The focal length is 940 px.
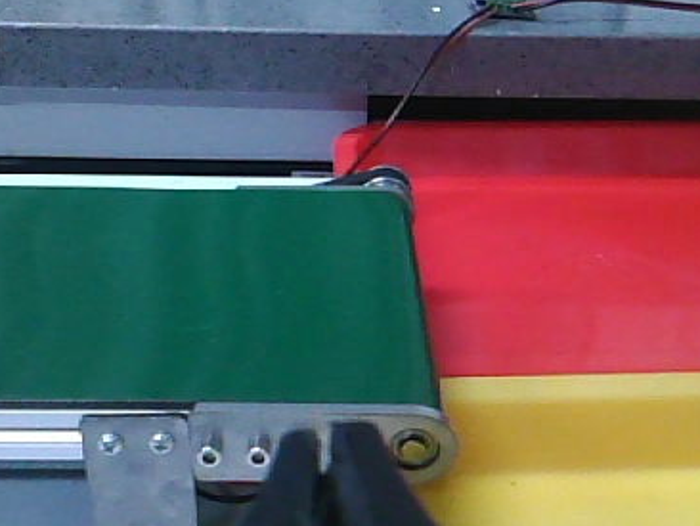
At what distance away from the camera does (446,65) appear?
55.0 cm

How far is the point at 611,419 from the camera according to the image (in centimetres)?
36.0

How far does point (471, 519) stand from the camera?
0.34 m

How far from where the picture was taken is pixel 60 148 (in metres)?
0.59

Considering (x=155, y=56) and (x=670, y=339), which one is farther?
(x=155, y=56)

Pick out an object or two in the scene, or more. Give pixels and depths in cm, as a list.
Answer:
- red tray (634,268): 50.3 cm

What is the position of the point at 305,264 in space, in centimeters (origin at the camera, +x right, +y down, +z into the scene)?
(-1.7, 0.1, 36.4)

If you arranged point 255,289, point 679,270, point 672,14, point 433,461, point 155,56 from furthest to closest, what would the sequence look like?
point 672,14, point 155,56, point 679,270, point 255,289, point 433,461

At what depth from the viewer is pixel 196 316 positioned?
0.33m

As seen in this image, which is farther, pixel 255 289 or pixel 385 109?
pixel 385 109

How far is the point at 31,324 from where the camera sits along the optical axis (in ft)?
1.06

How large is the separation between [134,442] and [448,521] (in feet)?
0.39

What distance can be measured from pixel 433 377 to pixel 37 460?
127 millimetres

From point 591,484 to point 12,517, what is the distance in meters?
0.21

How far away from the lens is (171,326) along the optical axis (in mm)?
324

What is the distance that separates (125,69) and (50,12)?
0.198ft

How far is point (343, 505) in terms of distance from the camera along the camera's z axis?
0.302ft

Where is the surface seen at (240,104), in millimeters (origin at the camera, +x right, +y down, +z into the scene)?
(-68, -98, 576)
